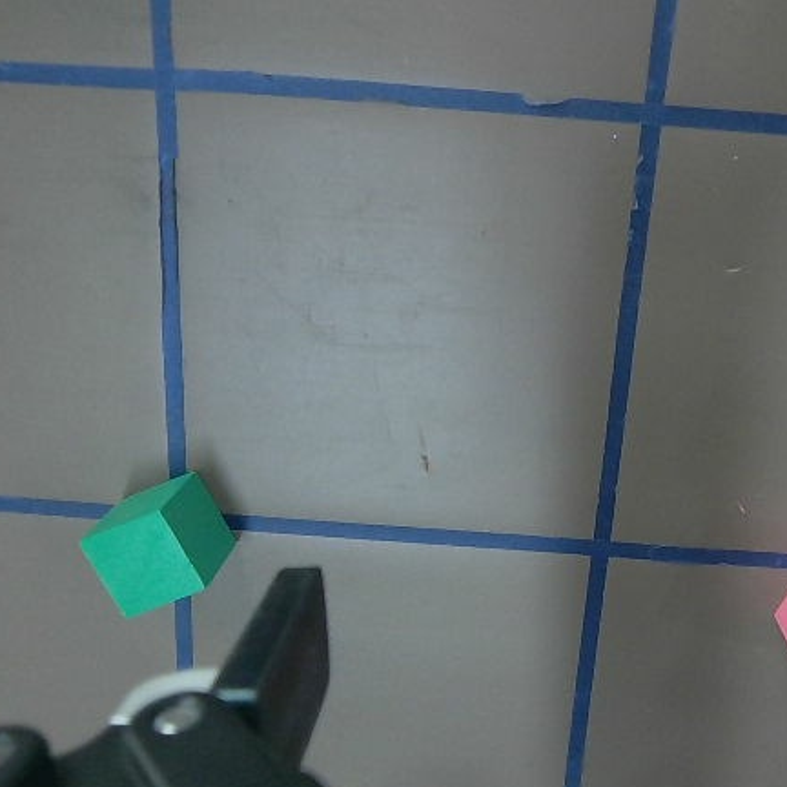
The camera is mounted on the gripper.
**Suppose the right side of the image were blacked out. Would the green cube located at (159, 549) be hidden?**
no

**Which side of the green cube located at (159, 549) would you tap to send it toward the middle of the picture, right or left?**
left

